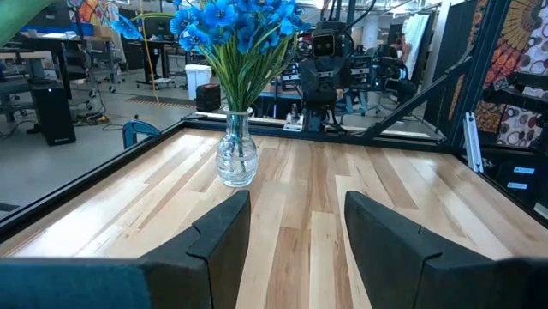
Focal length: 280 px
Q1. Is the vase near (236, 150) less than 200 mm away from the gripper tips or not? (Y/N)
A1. N

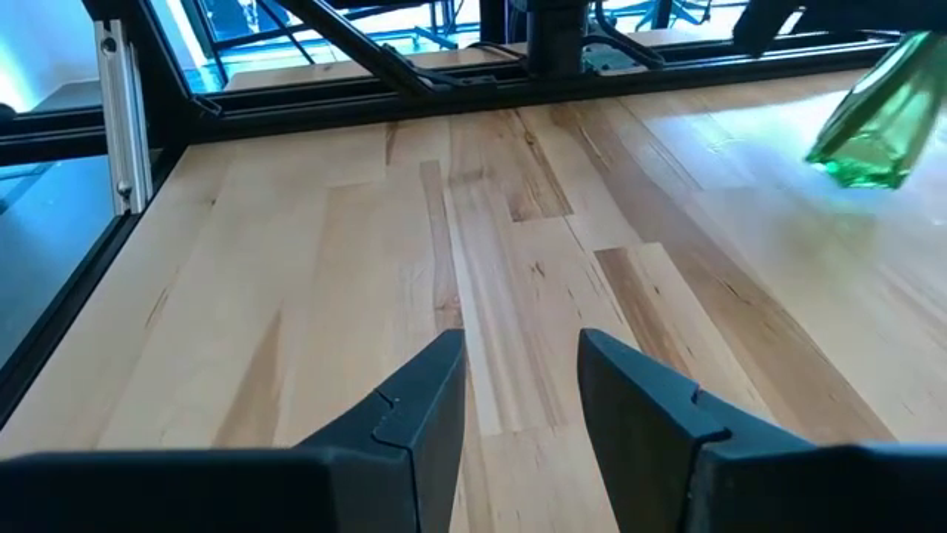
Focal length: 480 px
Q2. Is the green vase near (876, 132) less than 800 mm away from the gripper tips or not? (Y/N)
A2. Y

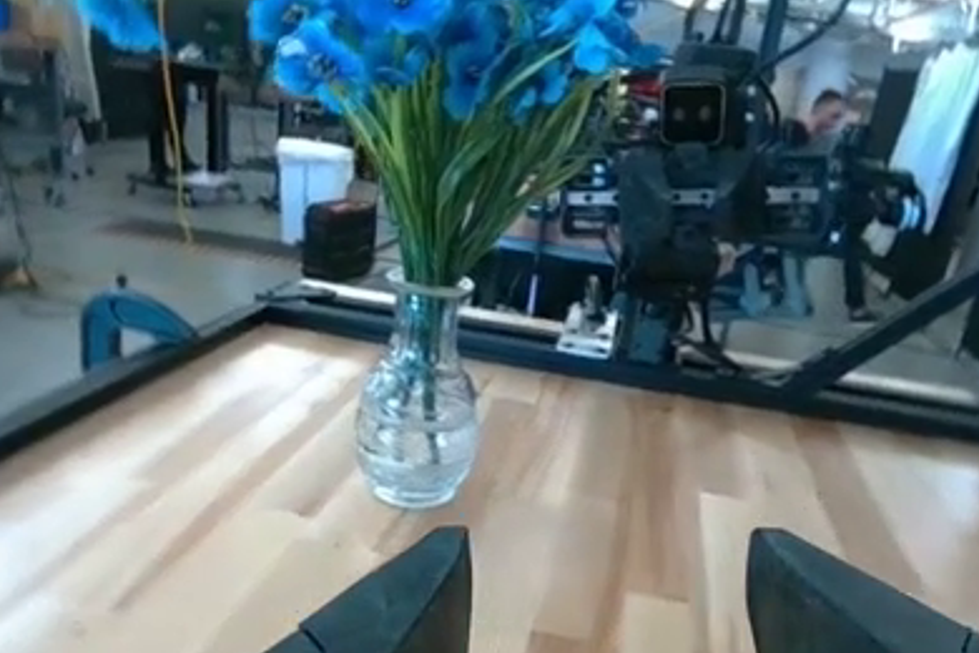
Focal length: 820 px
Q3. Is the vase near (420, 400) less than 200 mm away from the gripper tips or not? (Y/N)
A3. N

